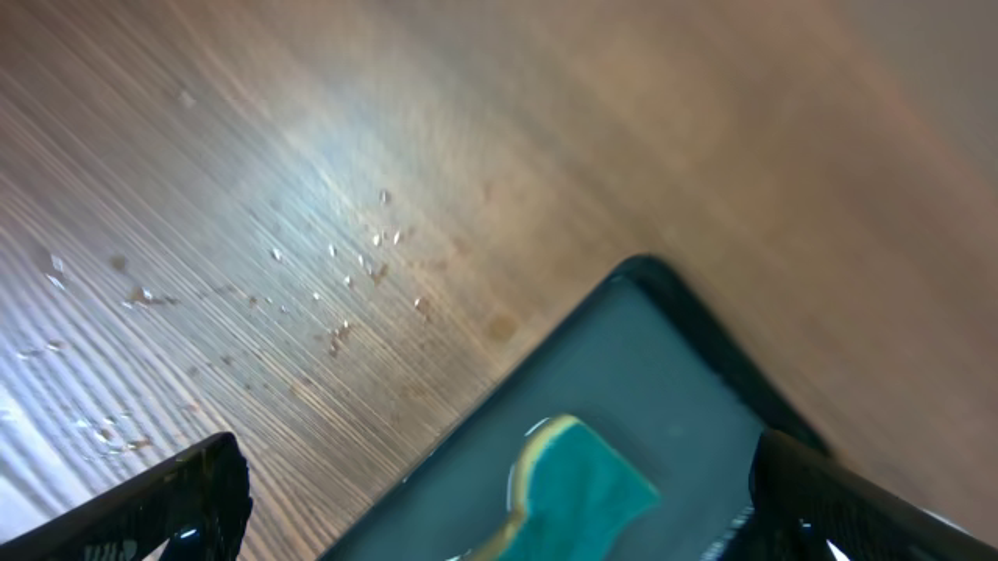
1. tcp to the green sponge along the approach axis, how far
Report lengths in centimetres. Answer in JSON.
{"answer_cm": 12.3}
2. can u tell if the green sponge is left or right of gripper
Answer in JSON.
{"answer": "right"}
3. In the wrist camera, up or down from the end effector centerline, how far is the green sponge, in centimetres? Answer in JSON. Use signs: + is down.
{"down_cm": 15.0}
